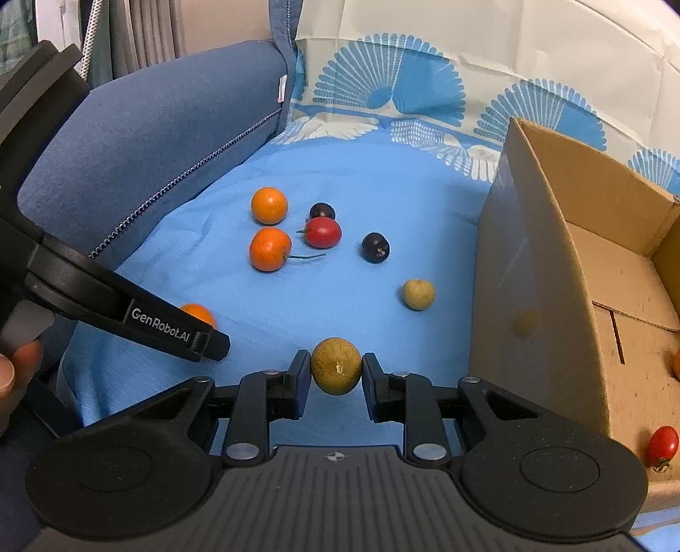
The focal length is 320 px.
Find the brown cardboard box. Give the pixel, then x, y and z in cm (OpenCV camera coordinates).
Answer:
(535, 271), at (10.7, -0.7, 14.7)

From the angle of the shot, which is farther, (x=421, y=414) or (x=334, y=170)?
(x=334, y=170)

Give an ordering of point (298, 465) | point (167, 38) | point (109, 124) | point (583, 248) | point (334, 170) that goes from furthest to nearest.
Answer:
1. point (167, 38)
2. point (334, 170)
3. point (583, 248)
4. point (109, 124)
5. point (298, 465)

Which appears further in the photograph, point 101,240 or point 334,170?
point 334,170

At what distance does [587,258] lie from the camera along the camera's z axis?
27.0 centimetres

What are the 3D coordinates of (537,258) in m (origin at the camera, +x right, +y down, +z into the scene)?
(0.111, -0.015, 0.149)

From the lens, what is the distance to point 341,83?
493 mm

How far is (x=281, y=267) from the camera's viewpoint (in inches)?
11.30

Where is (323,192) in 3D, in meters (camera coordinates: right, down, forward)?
(-0.016, -0.110, 0.368)

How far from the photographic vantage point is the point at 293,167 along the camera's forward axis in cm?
40.4

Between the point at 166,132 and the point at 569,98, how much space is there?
62.7 cm

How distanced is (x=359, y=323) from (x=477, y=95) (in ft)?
1.501

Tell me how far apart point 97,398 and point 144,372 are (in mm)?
46

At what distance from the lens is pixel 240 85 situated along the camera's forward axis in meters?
0.387

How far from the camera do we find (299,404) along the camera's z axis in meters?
0.098

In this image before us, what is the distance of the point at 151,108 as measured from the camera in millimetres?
266

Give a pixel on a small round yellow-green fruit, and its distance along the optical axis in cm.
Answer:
(336, 366), 13.5 cm

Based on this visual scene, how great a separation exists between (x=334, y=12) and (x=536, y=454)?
0.641 meters

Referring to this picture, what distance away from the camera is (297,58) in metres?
0.481
